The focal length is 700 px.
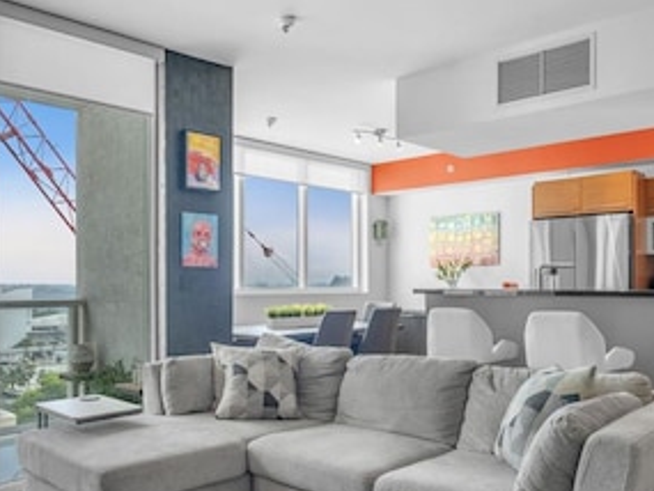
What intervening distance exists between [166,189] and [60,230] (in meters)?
0.74

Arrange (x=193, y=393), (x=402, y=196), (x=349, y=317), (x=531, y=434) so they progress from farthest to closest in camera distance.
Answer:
(x=402, y=196)
(x=349, y=317)
(x=193, y=393)
(x=531, y=434)

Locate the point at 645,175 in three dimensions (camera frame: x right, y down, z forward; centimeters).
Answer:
(295, -65, 666)

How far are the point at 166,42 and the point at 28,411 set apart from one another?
97.5 inches

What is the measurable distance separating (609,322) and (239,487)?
103 inches

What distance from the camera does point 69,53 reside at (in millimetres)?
4138

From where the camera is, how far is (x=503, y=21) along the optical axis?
13.9 ft

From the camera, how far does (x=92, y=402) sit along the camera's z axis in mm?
3468

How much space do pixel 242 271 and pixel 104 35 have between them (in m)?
3.59

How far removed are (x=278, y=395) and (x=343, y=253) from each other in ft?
17.1

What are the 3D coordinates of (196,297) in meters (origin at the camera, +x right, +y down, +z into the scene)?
(-0.91, 0.35, 4.75)

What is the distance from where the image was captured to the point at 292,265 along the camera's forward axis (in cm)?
809

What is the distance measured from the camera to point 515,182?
26.0 ft

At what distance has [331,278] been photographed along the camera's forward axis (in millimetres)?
8597

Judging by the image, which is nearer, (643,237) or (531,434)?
(531,434)

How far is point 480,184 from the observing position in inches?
323

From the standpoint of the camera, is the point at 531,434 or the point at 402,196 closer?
the point at 531,434

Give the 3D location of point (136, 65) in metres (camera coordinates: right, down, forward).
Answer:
(-1.25, -1.18, 4.50)

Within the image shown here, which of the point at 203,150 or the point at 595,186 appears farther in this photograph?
the point at 595,186

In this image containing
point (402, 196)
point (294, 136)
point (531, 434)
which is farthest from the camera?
point (402, 196)

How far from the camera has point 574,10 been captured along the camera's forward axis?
4.07 m

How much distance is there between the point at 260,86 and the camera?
5602mm

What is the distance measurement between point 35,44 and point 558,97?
10.5 feet
